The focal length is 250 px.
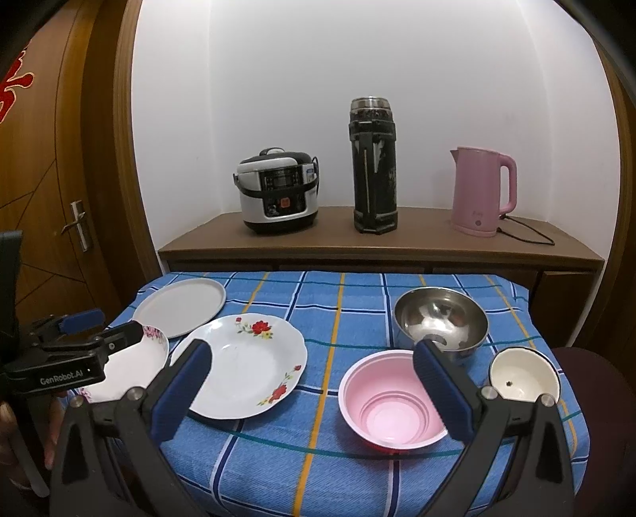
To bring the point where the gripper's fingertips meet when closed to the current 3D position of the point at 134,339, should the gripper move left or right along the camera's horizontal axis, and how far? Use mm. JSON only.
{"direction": "left", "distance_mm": 148}

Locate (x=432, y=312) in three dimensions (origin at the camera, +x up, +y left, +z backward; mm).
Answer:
(-60, -176, -316)

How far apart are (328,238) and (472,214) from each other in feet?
1.264

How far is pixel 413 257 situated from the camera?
19.27 inches

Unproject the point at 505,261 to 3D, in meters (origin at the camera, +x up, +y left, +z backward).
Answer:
(0.024, -0.461, -0.437)

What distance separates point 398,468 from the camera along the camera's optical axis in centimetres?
17.2

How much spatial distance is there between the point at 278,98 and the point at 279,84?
57 millimetres

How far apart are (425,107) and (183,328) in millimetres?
930

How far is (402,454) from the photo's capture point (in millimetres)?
186

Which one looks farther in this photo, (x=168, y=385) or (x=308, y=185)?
(x=308, y=185)

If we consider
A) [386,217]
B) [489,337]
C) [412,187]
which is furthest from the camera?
[412,187]

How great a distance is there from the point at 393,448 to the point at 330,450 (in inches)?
2.91

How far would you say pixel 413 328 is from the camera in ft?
1.034

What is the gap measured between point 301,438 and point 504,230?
76.3cm

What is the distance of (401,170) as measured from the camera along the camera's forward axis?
755mm

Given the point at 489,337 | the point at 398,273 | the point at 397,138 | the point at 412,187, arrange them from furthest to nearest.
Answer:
the point at 412,187 > the point at 397,138 > the point at 398,273 > the point at 489,337

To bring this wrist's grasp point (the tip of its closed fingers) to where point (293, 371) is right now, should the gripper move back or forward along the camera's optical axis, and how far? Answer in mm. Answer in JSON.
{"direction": "forward", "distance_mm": 146}

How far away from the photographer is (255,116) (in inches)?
29.42

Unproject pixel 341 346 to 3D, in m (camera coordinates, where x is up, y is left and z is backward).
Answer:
(-0.109, -0.045, -0.336)

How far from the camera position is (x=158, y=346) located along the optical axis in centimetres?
32.1

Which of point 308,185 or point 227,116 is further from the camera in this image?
point 227,116

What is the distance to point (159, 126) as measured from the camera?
525 mm

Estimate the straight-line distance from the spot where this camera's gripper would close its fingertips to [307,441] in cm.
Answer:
17.0

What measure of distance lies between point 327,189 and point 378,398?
2.451 ft

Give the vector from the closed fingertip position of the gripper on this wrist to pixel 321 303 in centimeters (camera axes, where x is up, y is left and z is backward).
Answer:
(-2.0, -1.9, -29.5)

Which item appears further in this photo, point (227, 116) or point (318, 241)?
point (227, 116)

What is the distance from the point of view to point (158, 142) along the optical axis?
1.779 feet
